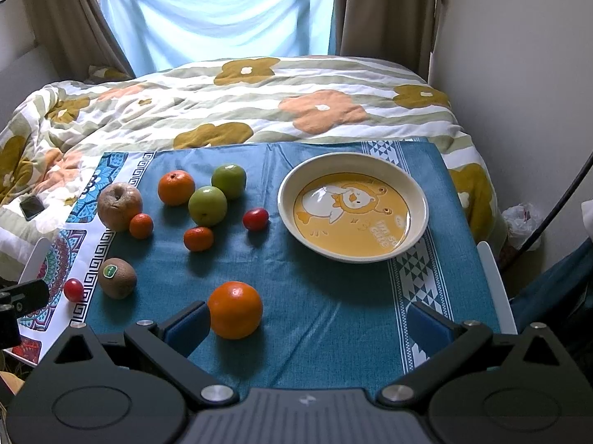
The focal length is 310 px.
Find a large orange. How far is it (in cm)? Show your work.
Position in the image: (234, 304)
Edges: (231, 281), (240, 338)
Apparent size = √((240 - 231)² + (338 - 281)²) = 58 px
Real size ≈ 5.8 cm
Distance from the camera = focal length · real size / apparent size = 310 · 5.8 / 58 = 31.0 cm
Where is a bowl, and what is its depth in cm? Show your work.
Position in the image: (353, 208)
Edges: (278, 207), (427, 207)
Apparent size = 427 - 278 = 149 px
Real size ≈ 19.7 cm
Distance from the camera = focal length · real size / apparent size = 310 · 19.7 / 149 = 41.0 cm
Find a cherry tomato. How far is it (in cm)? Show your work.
Position in the image: (255, 219)
Edges: (242, 219), (268, 219)
Apparent size = 268 - 242 = 26 px
Real size ≈ 3.3 cm
Distance from the camera = focal length · real size / apparent size = 310 · 3.3 / 26 = 39.3 cm
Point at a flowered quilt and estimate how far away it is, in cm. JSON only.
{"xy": [51, 146], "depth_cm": 84.2}
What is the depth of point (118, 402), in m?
0.046
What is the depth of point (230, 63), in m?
1.216
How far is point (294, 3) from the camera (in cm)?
128.8
